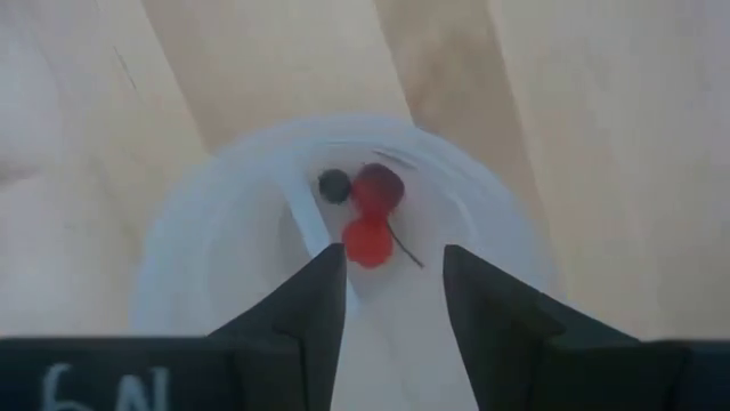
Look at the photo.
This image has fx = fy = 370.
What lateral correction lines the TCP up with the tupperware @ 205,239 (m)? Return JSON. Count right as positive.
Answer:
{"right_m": -0.086}
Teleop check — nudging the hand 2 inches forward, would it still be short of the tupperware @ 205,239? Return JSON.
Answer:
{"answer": true}
